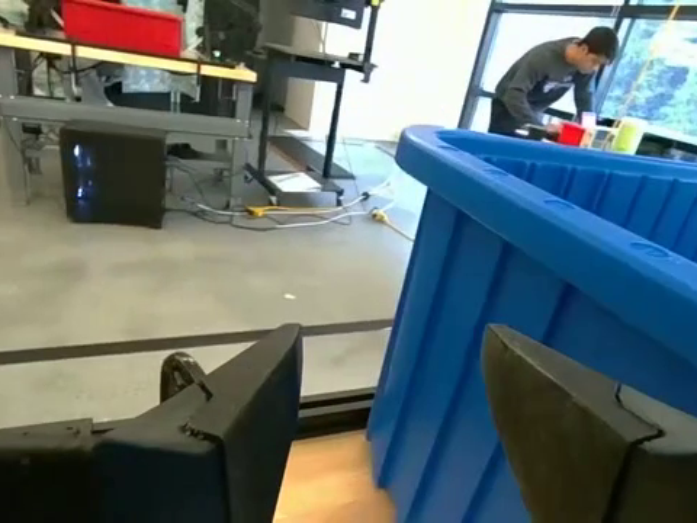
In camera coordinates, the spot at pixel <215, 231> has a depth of 257cm.
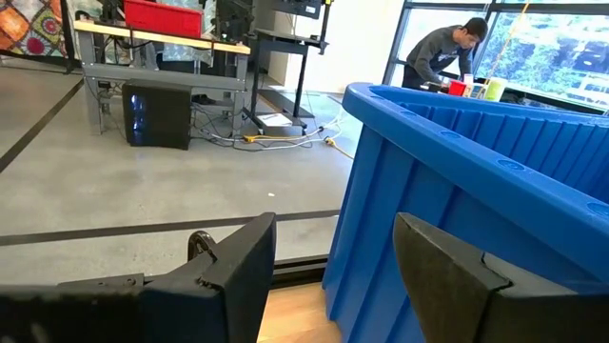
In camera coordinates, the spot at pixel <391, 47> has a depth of 479cm.
